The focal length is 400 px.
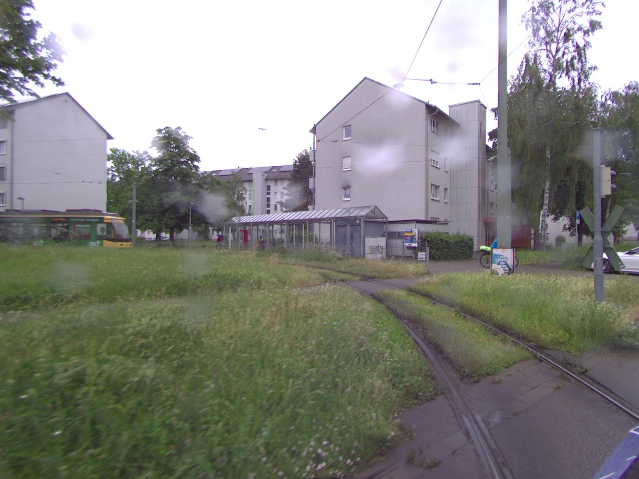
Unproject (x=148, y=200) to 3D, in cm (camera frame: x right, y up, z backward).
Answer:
(-1718, 374, -4008)

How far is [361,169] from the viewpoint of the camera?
112ft

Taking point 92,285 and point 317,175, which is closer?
point 92,285

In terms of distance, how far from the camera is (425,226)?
24.6m

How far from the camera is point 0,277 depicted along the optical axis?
417 inches

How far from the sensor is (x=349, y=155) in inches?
1384

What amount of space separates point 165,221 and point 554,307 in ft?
126

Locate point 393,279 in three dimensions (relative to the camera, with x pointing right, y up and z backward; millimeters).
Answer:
(2684, -1381, -14189)

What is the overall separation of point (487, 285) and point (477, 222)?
86.9 feet

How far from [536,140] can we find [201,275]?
68.8 ft

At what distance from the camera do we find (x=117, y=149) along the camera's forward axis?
224 feet

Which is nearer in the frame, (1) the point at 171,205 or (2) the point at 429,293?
(2) the point at 429,293

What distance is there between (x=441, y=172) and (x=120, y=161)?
188 ft

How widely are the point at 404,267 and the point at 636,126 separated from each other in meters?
28.6

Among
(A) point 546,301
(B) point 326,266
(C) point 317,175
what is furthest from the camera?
(C) point 317,175

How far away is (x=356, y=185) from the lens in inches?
1362

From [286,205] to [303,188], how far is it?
443 centimetres

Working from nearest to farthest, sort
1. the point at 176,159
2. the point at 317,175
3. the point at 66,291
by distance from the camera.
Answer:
the point at 66,291 < the point at 317,175 < the point at 176,159

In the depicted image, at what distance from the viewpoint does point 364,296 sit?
8.90 meters

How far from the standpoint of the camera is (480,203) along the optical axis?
34122mm

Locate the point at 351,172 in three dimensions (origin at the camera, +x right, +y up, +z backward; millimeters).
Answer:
(2881, 5698, -34866)

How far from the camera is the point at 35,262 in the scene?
15300mm

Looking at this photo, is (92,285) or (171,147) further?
(171,147)
